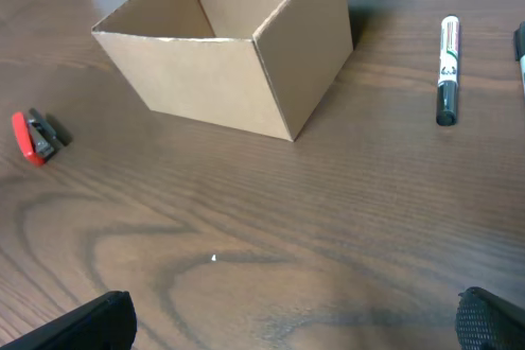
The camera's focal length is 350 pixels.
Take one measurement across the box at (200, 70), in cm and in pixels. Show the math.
True size ≈ 21.2 cm
Edge pixels: (121, 70), (338, 70)
Size in the image = 338 - 121 = 217 px
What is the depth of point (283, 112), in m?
0.27
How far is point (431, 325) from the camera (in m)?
0.19
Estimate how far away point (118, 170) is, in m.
0.34
